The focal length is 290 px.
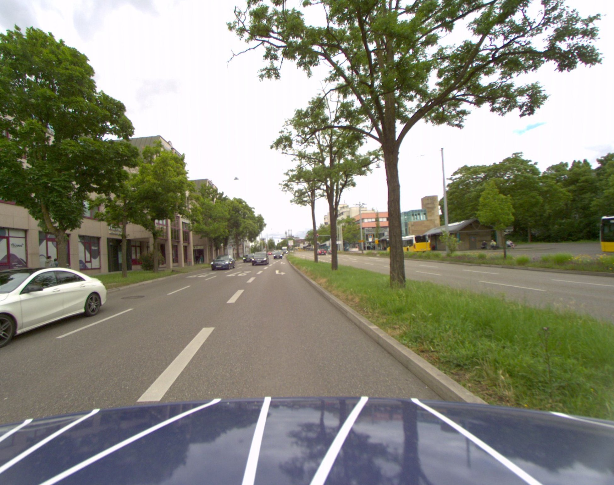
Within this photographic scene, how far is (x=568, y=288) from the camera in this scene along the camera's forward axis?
11698 mm

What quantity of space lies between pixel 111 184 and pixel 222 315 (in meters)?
11.0

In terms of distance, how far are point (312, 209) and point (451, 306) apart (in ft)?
68.7

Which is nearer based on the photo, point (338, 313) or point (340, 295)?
point (338, 313)

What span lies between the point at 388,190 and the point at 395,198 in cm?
37

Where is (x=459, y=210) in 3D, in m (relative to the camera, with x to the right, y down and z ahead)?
(21.48, -4.59, 45.26)

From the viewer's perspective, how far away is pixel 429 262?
28.8 meters

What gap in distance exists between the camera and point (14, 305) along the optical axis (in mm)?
4792

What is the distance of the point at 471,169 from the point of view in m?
46.2

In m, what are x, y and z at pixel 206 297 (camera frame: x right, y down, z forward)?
(-4.03, 2.15, 10.73)

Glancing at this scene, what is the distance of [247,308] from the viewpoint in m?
8.43

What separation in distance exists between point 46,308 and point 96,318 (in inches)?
73.0

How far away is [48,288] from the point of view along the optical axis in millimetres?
5905

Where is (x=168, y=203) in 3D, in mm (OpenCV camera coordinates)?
(-10609, -2972, 20596)

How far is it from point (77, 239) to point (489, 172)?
159ft

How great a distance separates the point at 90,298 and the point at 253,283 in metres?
8.61

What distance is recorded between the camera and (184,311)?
26.5 feet

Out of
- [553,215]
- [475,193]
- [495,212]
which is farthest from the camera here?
[553,215]

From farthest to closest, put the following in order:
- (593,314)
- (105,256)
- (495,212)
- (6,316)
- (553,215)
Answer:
(553,215) > (105,256) > (495,212) > (593,314) > (6,316)

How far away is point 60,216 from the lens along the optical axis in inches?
436

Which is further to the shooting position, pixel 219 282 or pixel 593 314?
pixel 219 282

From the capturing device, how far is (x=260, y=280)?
54.2ft

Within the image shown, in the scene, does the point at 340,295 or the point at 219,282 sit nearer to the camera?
the point at 340,295
